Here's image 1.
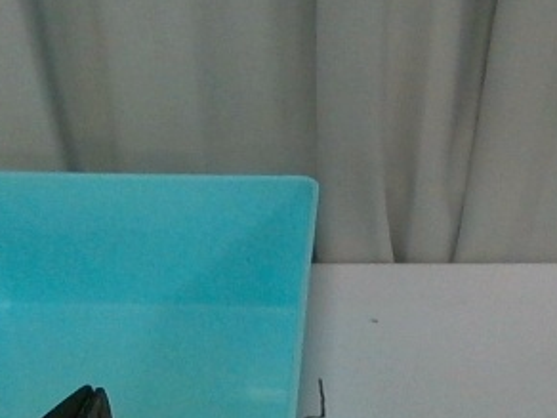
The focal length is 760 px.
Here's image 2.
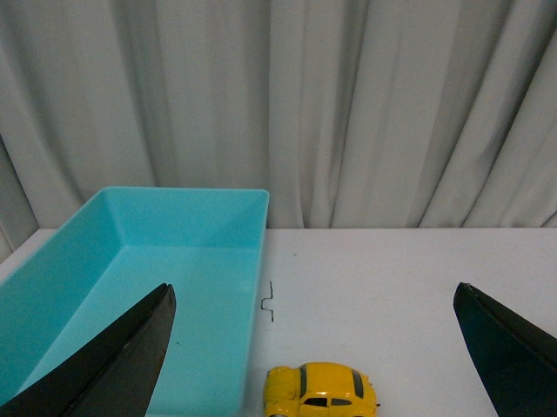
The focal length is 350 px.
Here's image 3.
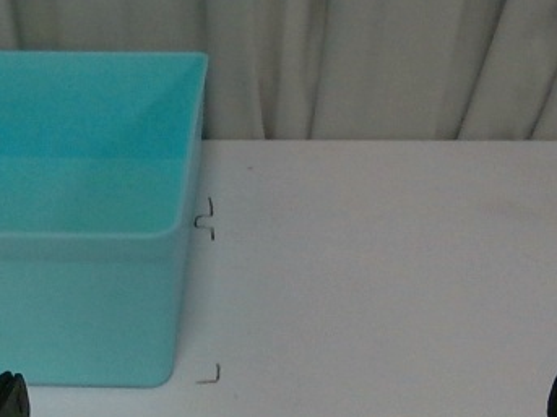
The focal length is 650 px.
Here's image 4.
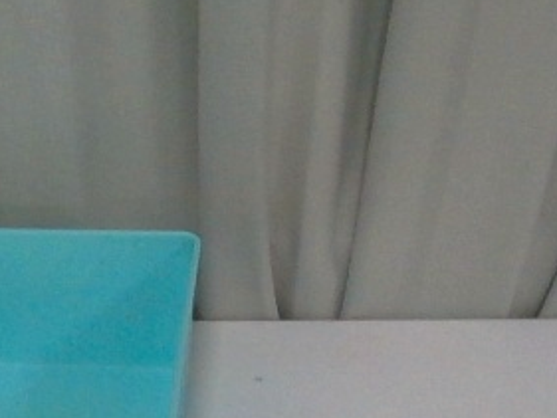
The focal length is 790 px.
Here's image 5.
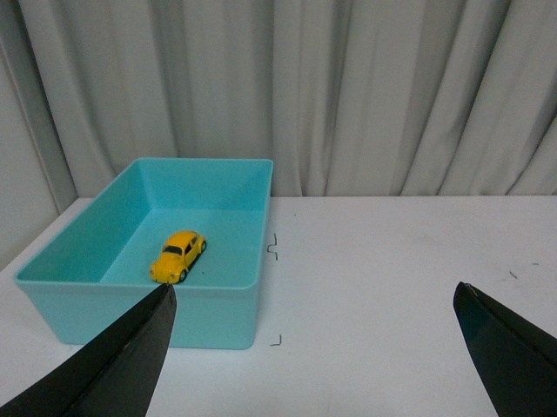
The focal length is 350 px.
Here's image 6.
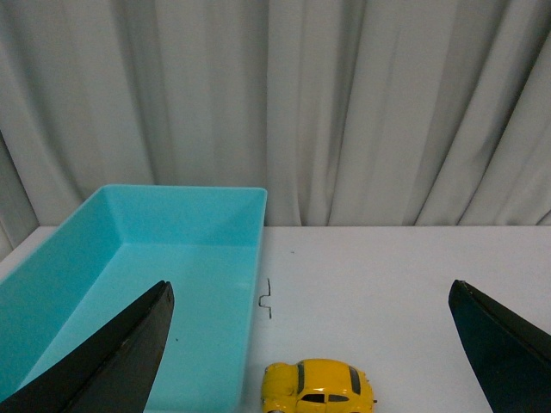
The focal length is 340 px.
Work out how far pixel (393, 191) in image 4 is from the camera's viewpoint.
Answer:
54.4 cm
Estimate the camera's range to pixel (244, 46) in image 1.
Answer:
49.7 cm
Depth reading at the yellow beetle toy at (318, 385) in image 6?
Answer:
30.4 cm
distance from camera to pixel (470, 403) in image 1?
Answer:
46.1 cm
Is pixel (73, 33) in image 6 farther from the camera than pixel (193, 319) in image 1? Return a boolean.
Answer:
false
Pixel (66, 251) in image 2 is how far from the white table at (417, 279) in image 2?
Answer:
46.5 cm
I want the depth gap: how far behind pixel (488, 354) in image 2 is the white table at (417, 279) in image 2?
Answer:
41.1 cm
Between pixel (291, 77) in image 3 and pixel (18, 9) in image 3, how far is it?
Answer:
25.1 cm
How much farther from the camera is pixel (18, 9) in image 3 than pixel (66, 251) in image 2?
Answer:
14.7 cm
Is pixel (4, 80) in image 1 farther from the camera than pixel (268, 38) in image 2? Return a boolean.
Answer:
true
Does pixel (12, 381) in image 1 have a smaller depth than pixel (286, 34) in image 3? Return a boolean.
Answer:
true
